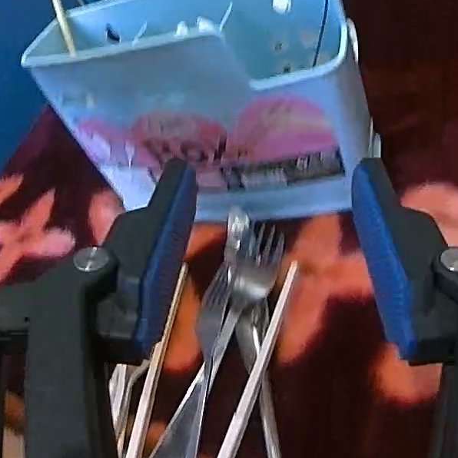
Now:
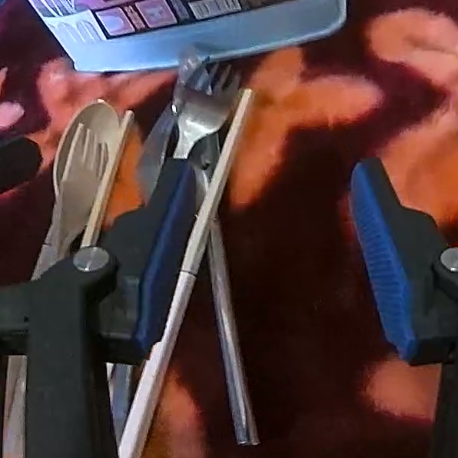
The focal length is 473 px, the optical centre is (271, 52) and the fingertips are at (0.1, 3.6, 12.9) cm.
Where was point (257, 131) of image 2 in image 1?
[301, 298]
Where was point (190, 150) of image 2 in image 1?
[243, 310]
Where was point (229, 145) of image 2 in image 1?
[278, 313]
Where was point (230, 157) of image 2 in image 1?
[279, 324]
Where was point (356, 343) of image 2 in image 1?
out of view
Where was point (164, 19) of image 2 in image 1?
[216, 183]
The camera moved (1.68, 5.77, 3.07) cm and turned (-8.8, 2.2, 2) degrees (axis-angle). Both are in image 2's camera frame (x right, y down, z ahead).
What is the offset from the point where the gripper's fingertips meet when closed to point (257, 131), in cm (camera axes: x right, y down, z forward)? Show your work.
Match in image 1: (301, 298)
Lens distortion: too large to triangulate
Depth ≈ 21.5 cm
Right of the camera = (x - centre x) × depth / focal length = (257 - 271) × 21.5 / 473 = -0.6 cm
Down from the camera = (y - centre y) × depth / focal length = (131 - 52) × 21.5 / 473 = 3.6 cm
Offset = (right, down, depth) - fingertips = (-0.6, 3.6, 21.5) - (0.1, 3.6, 12.9) = (-0.7, 0.0, 8.6) cm
Would closing now pinch that exact spot? no
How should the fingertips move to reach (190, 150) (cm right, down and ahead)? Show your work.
Match in image 1: (243, 310)
Lens distortion: too large to triangulate
Depth ≈ 21.2 cm
Right of the camera = (x - centre x) × depth / focal length = (190 - 271) × 21.2 / 473 = -3.6 cm
Down from the camera = (y - centre y) × depth / focal length = (150 - 52) × 21.2 / 473 = 4.4 cm
Offset = (right, down, depth) - fingertips = (-3.6, 4.4, 21.2) - (0.1, 3.6, 12.9) = (-3.7, 0.8, 8.3) cm
Would closing now pinch that exact spot? no
